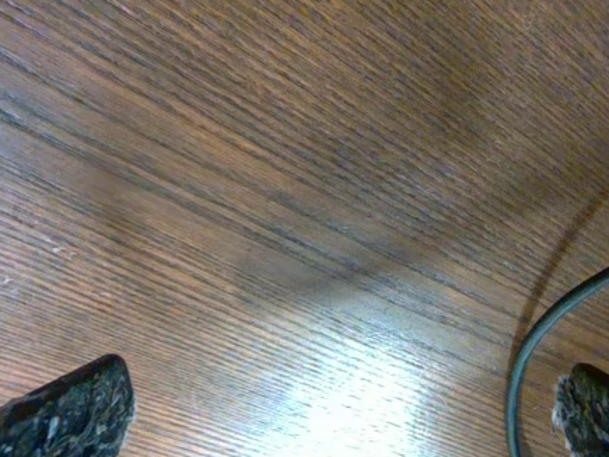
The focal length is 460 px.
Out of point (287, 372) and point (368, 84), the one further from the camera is point (287, 372).
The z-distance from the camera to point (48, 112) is 0.11 meters.
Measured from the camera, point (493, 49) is 0.11 meters away.
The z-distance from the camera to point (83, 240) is 0.12 meters.
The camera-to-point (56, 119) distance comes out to 0.11 meters.
